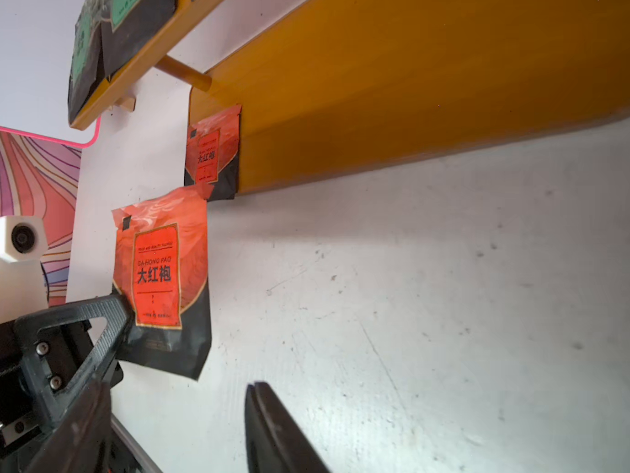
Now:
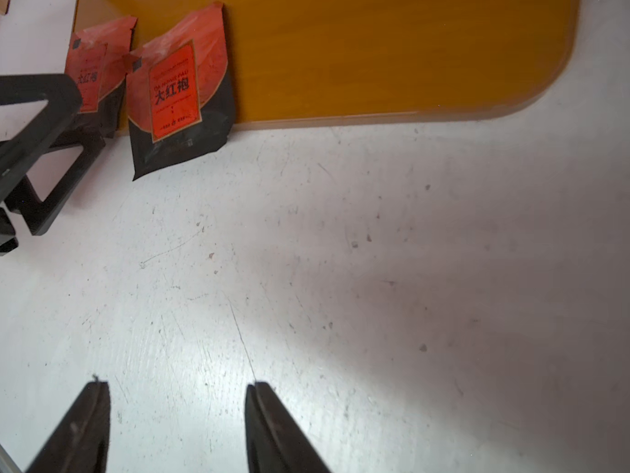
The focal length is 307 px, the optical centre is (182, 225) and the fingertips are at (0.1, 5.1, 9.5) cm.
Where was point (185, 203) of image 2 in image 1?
[302, 235]
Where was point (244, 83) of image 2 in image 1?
[344, 138]
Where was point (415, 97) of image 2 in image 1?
[516, 119]
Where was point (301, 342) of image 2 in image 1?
[438, 349]
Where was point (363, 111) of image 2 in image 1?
[465, 138]
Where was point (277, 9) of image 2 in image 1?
[366, 76]
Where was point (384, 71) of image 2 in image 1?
[480, 104]
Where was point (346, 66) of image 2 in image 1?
[441, 107]
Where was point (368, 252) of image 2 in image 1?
[496, 259]
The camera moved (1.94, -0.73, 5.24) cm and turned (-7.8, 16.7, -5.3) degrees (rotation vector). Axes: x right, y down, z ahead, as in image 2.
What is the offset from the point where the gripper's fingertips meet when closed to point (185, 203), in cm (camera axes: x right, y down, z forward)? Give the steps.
Same point in image 1: (302, 235)
Lens distortion: small
Corrected for the turn = (302, 235) rotated by (7.8, -16.7, 5.3) degrees = (208, 200)
Parallax in x = 208 − 185 = 23 px
Pixels from centre = 208 − 182 = 26 px
Depth = (focal length × move right − pixels from centre × move ahead) / parallax = (307 × 1.94 − 26 × 5.24) / 23 = (595.58 − 136.24) / 23 = 459.34 / 23 = 20.0 cm
Right of the camera = (x − centre x) × depth / focal length = (185 − 182) × 20.0 / 307 = 0.2 cm
Down from the camera = (y − centre y) × depth / focal length = (203 − 225) × 20.0 / 307 = -1.4 cm
Offset = (right, down, depth) − fingertips = (0.2, -1.4, 20.0) − (0.1, 5.1, 9.5) = (0.1, -6.5, 10.5) cm
Between the fingers? no
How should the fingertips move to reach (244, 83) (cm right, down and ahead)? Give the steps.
Same point in image 1: (344, 138)
Lens distortion: small, but non-square pixels can throw off triangulation
Depth by eye ≈ 17.2 cm
Right of the camera ≈ 3.5 cm
Down from the camera ≈ -7.4 cm
Offset = (right, down, depth) − fingertips = (3.5, -7.4, 17.2) − (0.1, 5.1, 9.5) = (3.4, -12.5, 7.7) cm
Between the fingers? no
